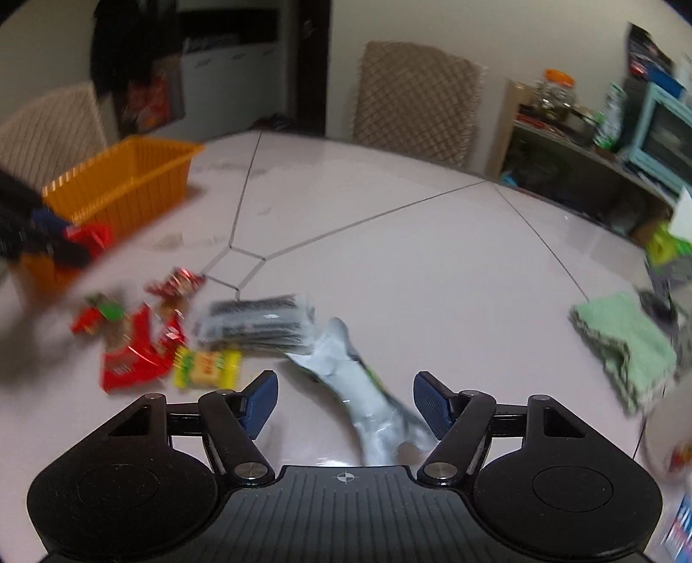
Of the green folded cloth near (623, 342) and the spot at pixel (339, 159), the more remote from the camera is the spot at pixel (339, 159).
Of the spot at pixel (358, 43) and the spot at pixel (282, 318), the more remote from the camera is the spot at pixel (358, 43).
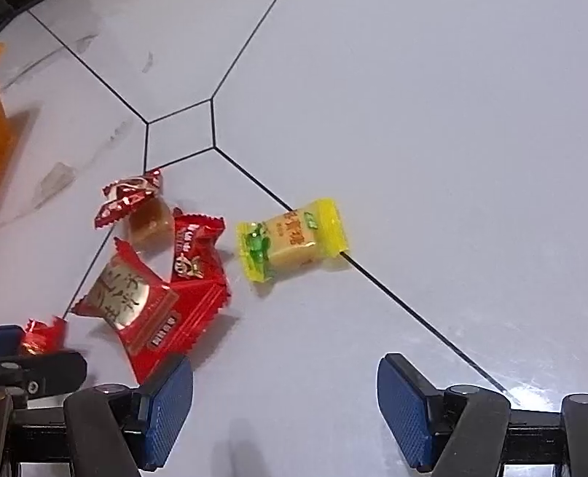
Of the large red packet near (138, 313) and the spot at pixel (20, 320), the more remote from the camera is the spot at pixel (20, 320).
